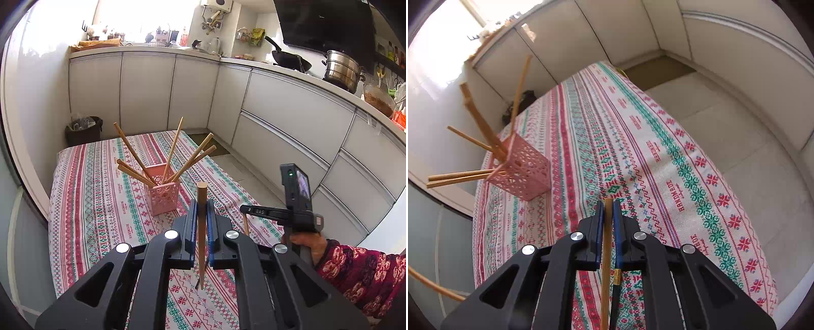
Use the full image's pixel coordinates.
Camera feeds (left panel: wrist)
how much farther is point (296, 86) compared to the pink basket at (162, 195)
Measure in centimeters. Just the number.
32.7

In terms of distance to the camera, which is greater: point (241, 147) or the striped tablecloth at (101, 202)?
point (241, 147)

Tell me the distance from the viewpoint to point (154, 200). Measure in centimeters. Just the number.
33.0

Work out how far point (181, 44) is from the camera's viewpoint. Measure in centimeters. Just the number.
132.3

Need to know if point (79, 219) is further from the camera than point (169, 70). (Y/N)
N

Using depth, how far is the pink basket at (162, 195) from the striped tablecloth at (101, 202)? Measure in centimeters. Just the number.
18.3

How far is point (77, 151) from me, looking through this camera? Measure in centimeters. Just the number.
48.2

